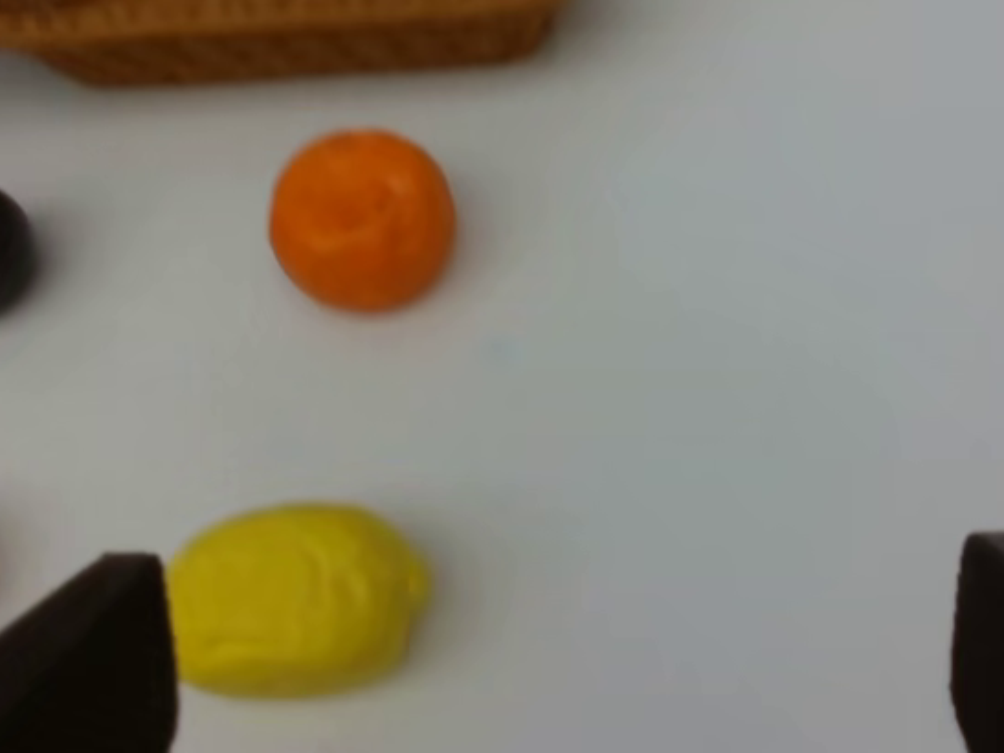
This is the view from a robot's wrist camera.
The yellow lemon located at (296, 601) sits 32.0 cm from the camera.
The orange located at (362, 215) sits 40.8 cm from the camera.
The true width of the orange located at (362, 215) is 6.8 cm.
